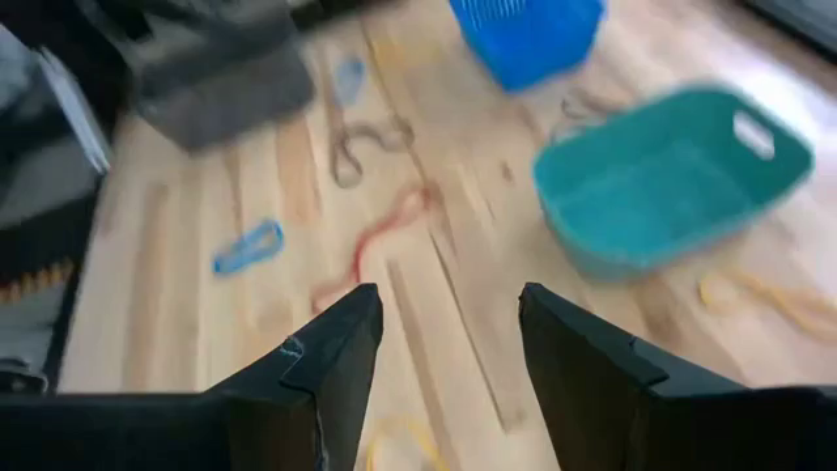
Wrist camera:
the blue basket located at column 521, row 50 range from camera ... 379 mm
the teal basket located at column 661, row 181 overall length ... 159 mm
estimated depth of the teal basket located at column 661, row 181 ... 328 mm
